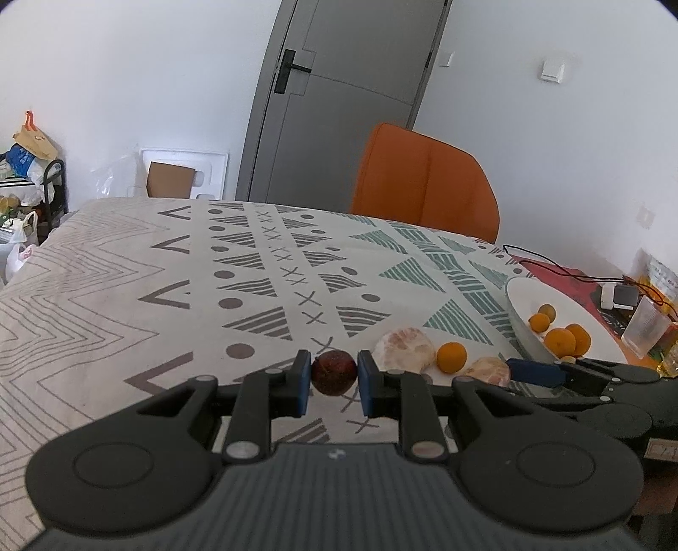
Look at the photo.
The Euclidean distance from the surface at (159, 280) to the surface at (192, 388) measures 183 mm.
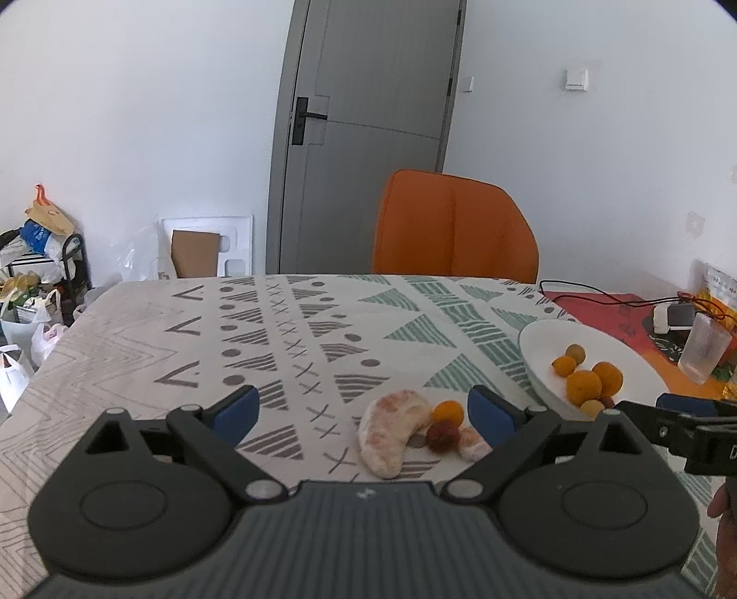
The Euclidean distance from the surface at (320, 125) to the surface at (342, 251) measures 657 mm.
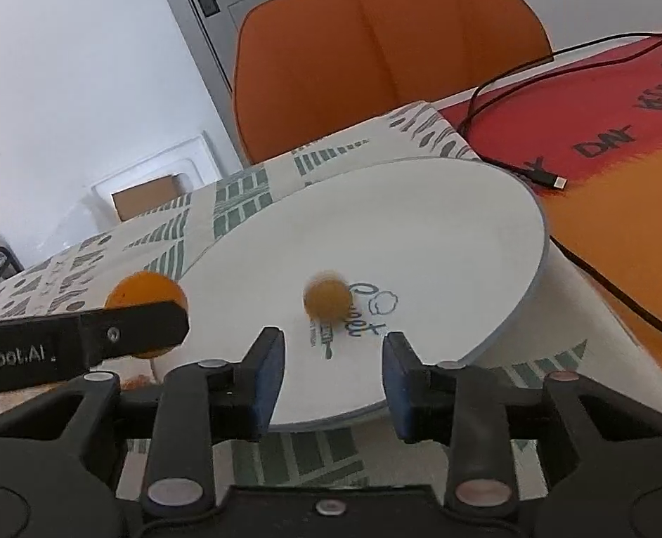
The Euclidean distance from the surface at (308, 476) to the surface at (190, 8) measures 1630 mm.
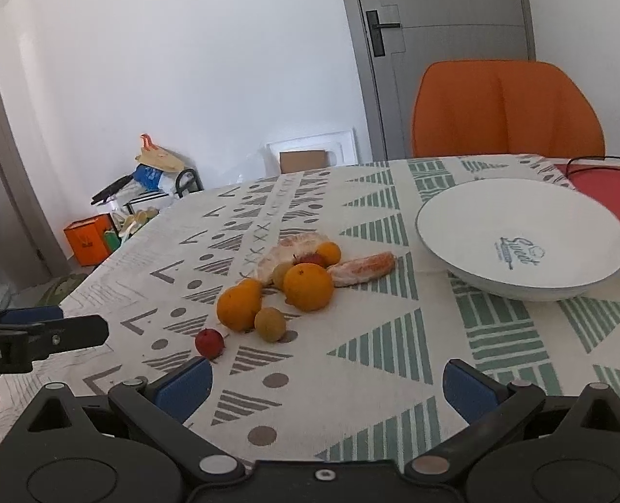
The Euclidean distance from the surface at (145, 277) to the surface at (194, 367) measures 356 mm.
